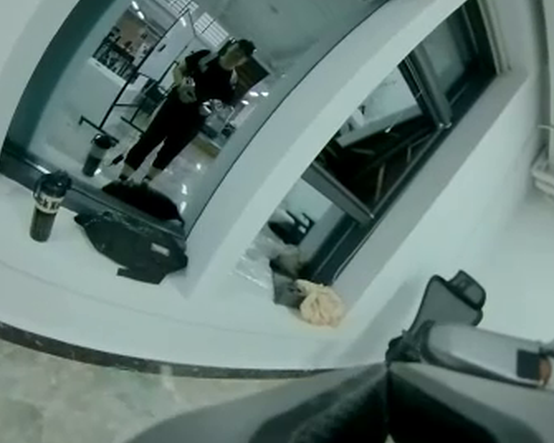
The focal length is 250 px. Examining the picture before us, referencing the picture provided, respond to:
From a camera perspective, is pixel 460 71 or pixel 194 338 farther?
pixel 460 71

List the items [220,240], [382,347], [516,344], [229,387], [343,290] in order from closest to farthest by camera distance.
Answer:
[516,344] < [220,240] < [229,387] < [343,290] < [382,347]

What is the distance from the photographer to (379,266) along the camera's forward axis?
3.975ft

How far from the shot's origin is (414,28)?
656 mm

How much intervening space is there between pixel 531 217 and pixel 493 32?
1774 millimetres

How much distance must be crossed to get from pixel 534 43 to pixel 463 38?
462 millimetres

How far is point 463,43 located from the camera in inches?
44.36

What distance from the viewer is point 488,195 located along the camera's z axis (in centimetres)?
131.7

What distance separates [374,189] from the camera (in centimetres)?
140.1

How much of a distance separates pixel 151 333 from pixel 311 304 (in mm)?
705

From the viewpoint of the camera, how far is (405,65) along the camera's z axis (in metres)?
0.99

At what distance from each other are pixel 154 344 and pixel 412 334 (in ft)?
4.14

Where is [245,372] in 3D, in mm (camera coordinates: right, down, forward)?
(-192, 714, 1128)

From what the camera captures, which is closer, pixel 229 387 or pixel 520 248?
pixel 229 387

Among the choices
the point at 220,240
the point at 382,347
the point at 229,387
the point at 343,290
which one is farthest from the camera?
the point at 382,347

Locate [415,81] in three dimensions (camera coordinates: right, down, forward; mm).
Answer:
(639, -735, 1036)

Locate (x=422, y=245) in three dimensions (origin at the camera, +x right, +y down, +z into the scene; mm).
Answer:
(820, 133, 1246)

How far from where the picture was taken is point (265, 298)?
114.7 cm

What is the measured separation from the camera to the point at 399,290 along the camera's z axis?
1.37 m

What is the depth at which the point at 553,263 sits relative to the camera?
4.077 ft

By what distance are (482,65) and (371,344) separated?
2.17 m

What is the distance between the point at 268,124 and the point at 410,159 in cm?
85.6

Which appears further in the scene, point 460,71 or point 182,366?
point 460,71
